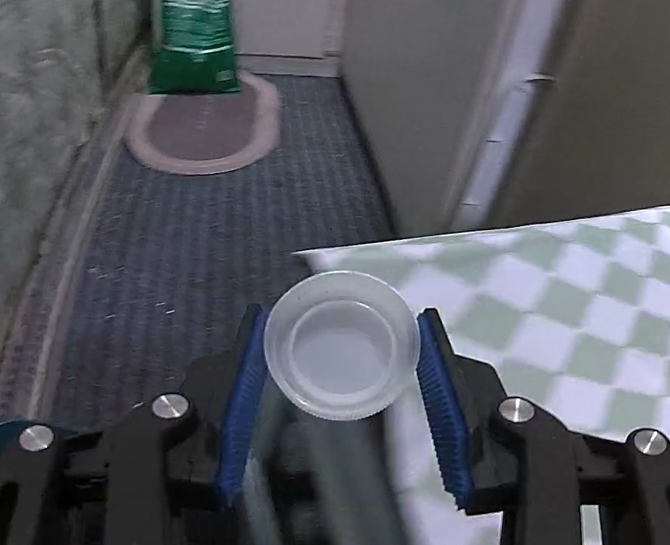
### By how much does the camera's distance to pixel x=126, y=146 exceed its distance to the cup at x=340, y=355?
approx. 872 mm

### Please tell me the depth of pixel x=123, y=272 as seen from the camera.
approx. 762 mm

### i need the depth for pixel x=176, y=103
approx. 1157 mm

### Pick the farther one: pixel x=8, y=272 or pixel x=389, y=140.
pixel x=389, y=140

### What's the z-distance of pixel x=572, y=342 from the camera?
approx. 215 mm

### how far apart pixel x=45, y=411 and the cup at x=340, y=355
approx. 612 mm

